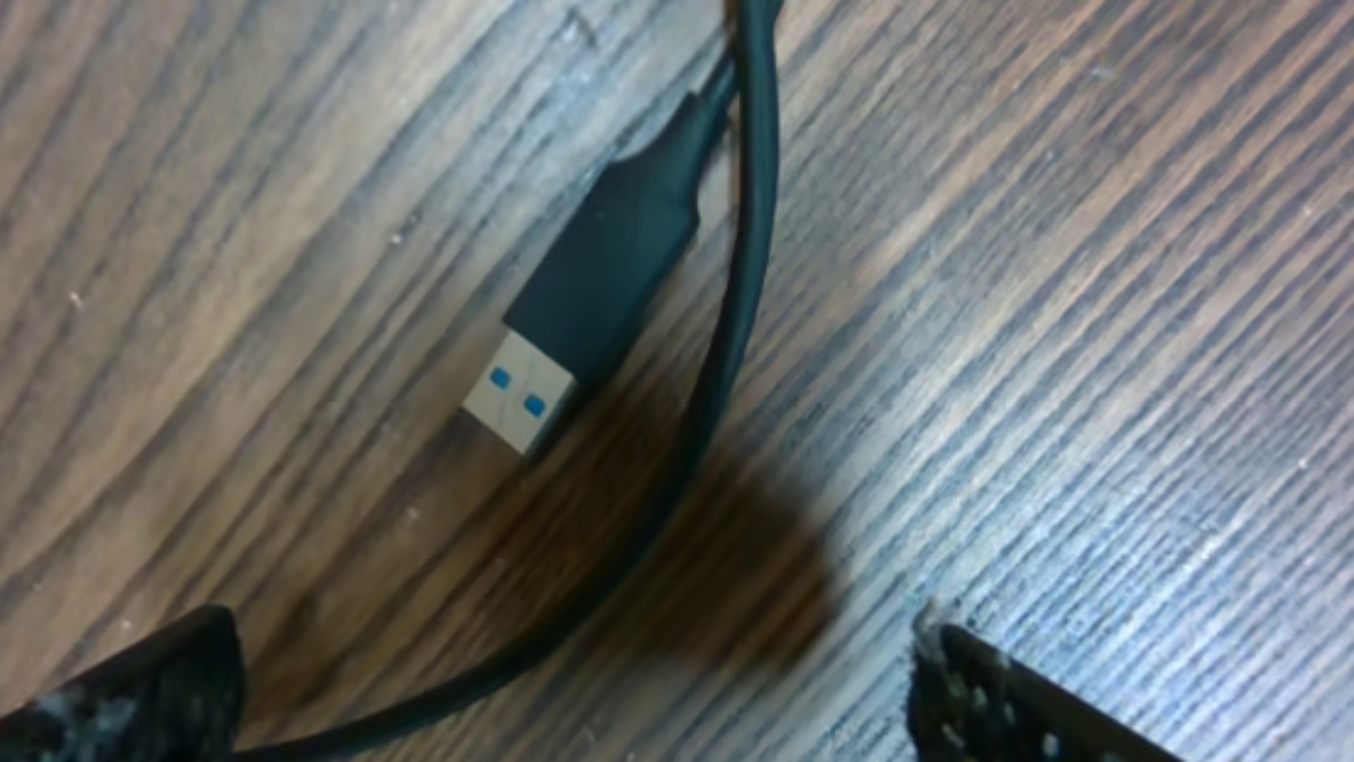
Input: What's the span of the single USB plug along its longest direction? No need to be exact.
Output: ~52 mm
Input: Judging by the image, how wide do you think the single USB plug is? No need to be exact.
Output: ~15 mm
